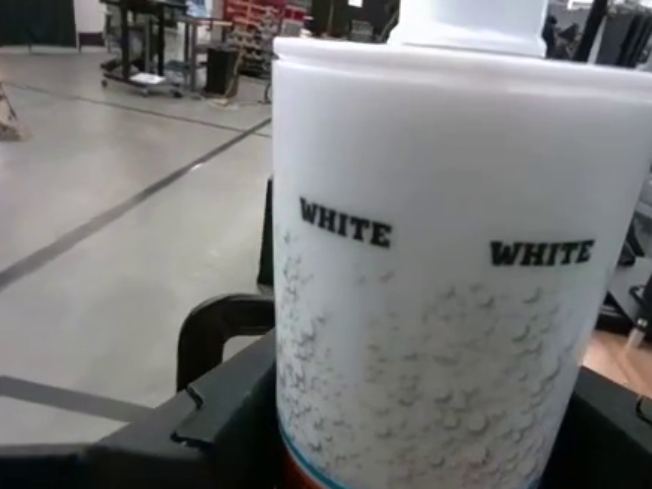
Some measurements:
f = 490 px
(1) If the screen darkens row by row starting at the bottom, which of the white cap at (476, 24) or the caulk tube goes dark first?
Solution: The caulk tube
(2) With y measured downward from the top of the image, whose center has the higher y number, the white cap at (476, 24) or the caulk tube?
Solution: The caulk tube
